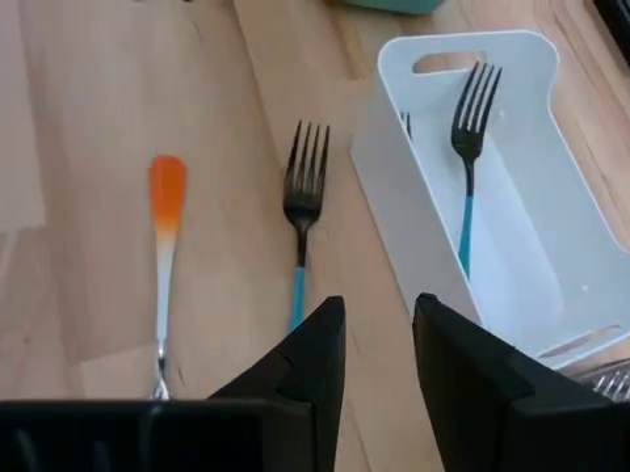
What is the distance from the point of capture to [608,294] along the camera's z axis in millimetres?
268

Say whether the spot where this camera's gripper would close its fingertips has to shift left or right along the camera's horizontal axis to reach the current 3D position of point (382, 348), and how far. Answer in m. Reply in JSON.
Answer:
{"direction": "right", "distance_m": 0.024}

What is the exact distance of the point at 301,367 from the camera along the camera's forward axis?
0.222ft

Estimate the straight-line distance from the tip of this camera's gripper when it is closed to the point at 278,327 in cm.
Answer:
15.4

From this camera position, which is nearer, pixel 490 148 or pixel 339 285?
pixel 339 285

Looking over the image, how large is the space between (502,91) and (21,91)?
1.019 feet

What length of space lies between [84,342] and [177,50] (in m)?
0.200

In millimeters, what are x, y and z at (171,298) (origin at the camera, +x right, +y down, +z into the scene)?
(-80, 35, 245)

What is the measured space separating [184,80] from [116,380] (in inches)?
7.62

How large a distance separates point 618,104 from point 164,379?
456 mm

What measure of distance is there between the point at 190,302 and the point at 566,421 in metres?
0.224

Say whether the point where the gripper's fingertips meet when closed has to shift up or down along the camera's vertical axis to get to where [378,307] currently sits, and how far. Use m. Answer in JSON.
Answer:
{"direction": "down", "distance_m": 0.027}

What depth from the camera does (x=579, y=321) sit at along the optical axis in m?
0.284

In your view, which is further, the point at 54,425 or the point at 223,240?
the point at 223,240

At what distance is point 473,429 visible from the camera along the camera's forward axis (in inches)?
2.75

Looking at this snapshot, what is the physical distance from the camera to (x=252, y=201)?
276mm

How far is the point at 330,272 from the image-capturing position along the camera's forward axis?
0.271m

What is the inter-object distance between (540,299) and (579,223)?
6.0 centimetres

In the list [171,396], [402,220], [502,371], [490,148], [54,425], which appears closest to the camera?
[54,425]

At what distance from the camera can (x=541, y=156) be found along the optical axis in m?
0.300

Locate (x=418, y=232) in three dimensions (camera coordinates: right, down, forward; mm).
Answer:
(58, -2, 235)

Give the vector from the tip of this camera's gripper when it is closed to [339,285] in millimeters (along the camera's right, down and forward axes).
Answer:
(-2, 12, 161)

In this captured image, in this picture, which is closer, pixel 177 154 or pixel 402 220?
pixel 402 220

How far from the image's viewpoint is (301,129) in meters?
0.302

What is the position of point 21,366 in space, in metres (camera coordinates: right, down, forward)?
(-0.145, 0.065, 0.219)

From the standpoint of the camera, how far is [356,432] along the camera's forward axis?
9.52 inches

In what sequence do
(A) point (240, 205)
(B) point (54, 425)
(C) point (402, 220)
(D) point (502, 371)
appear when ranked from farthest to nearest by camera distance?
(A) point (240, 205), (C) point (402, 220), (D) point (502, 371), (B) point (54, 425)
